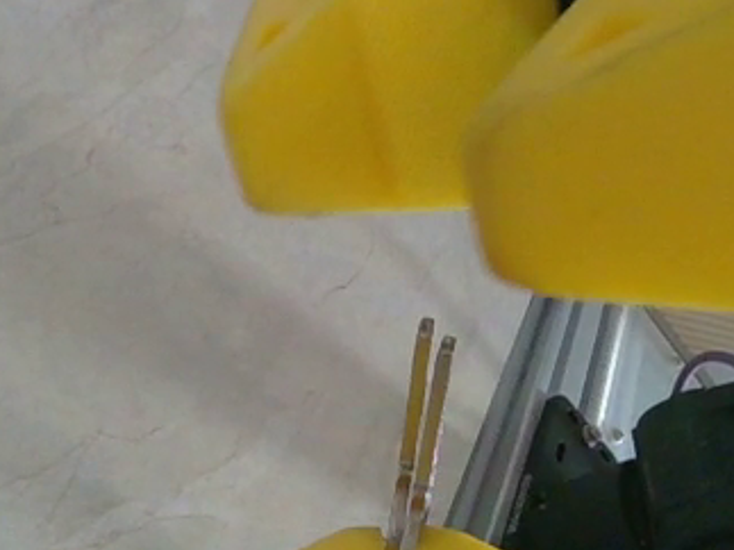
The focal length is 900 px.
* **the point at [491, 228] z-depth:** 6.9 cm
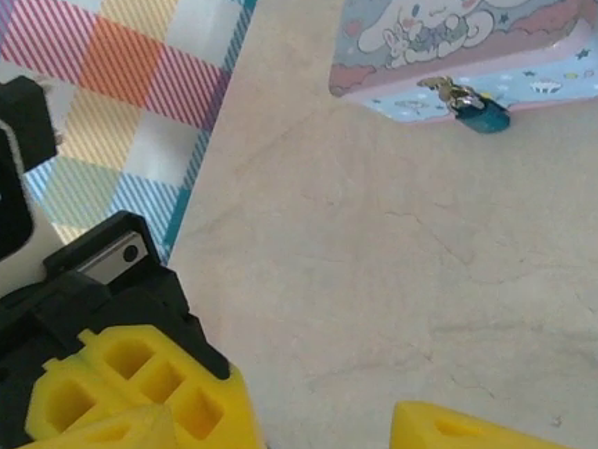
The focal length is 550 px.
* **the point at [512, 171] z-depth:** 34.6 cm
